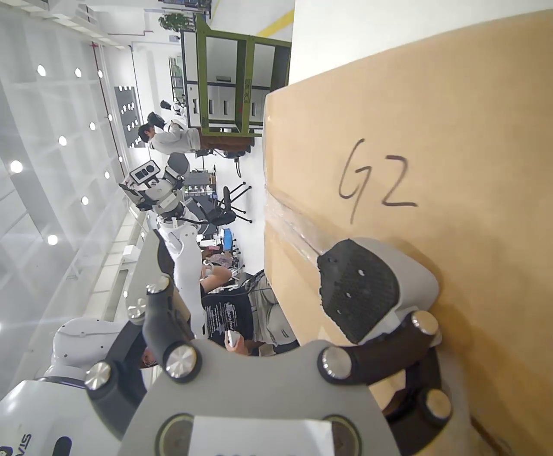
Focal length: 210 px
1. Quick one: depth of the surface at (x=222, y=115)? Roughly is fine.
170 cm
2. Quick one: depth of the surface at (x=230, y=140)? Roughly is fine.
254 cm
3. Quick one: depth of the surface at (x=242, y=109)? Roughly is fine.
155 cm
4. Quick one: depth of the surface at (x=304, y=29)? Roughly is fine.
39 cm
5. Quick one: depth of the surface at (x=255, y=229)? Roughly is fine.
306 cm
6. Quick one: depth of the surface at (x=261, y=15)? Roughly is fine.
194 cm
